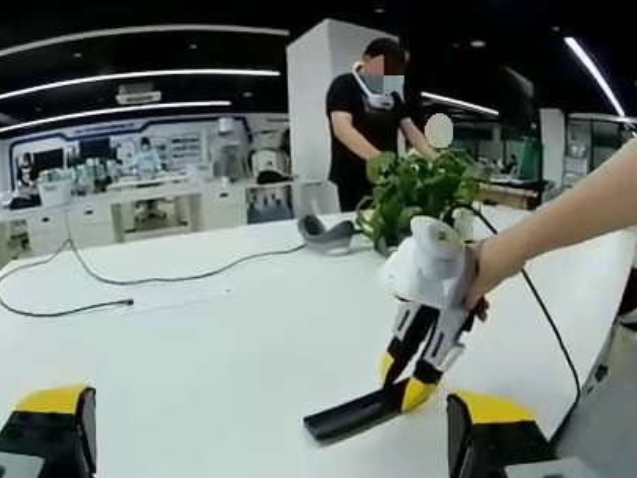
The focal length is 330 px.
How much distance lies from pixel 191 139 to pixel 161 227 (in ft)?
6.04

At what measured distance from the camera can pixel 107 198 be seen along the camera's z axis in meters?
2.24

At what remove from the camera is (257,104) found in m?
4.78

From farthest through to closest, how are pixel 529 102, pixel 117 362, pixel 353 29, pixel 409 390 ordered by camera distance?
1. pixel 353 29
2. pixel 529 102
3. pixel 117 362
4. pixel 409 390

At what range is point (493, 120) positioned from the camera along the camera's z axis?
413.4cm

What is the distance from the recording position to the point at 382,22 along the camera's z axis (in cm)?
309.0

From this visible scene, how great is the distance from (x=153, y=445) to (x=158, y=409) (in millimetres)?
58

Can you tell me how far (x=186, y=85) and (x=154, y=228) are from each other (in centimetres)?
249.6

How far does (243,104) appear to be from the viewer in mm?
4712

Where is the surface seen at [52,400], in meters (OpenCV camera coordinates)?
(-0.078, 0.050, 0.067)

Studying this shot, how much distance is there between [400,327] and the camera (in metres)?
0.36

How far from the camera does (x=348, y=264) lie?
798 mm

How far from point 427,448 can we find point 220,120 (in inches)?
198.89

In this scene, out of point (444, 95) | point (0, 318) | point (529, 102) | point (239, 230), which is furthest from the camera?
point (444, 95)

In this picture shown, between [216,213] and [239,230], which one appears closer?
[239,230]

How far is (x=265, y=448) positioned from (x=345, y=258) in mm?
604

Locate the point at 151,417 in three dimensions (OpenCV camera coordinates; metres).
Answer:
(-0.179, 0.202, 0.298)

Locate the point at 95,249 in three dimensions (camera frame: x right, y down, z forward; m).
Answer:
(-0.742, 0.039, 0.931)

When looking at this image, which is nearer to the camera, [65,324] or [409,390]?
[409,390]

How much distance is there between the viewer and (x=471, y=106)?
13.280 feet

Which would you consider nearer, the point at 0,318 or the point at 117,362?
the point at 117,362

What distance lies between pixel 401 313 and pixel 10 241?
361.1cm

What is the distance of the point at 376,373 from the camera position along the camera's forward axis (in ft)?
1.31
